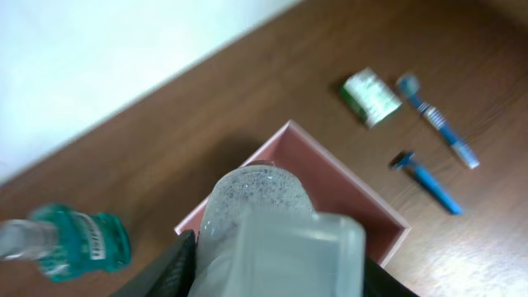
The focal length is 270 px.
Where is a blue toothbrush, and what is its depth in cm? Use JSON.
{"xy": [407, 82], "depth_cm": 45.9}
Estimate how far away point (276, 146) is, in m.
0.388
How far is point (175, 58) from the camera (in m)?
0.449
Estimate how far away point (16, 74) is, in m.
0.303
